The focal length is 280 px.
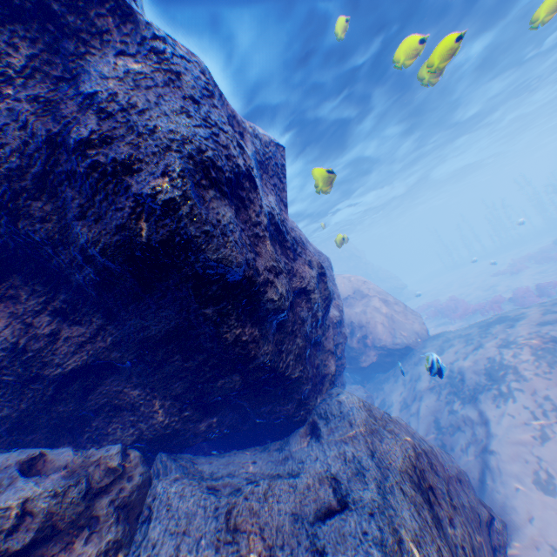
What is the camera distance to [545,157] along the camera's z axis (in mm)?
75750

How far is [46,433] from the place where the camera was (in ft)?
12.3

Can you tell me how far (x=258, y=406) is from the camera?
4832 mm

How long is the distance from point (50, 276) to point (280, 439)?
462cm

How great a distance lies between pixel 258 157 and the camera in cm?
452

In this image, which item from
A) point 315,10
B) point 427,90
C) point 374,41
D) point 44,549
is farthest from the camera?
point 427,90

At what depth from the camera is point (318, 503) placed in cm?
321

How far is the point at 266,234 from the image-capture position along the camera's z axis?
382 centimetres

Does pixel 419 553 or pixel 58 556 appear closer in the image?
pixel 419 553

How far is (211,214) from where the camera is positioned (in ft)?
9.19

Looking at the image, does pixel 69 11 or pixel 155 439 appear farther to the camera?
pixel 155 439

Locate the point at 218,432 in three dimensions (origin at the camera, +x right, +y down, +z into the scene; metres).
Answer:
(-1.05, 2.68, 4.83)

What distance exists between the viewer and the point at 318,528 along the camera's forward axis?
9.51 feet

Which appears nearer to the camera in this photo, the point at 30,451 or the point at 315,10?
the point at 30,451

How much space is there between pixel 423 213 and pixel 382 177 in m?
50.2

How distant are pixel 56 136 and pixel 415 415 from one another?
10821 mm

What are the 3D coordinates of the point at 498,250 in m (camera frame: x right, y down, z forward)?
(32.06, -4.13, 40.62)

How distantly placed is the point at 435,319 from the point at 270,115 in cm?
1907

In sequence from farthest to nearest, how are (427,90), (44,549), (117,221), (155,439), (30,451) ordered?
(427,90)
(155,439)
(30,451)
(44,549)
(117,221)

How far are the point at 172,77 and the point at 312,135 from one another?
12.2 meters

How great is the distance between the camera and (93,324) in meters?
3.38

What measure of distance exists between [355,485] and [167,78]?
4.99 m

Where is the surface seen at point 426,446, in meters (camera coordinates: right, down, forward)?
(2.65, 2.99, 4.98)
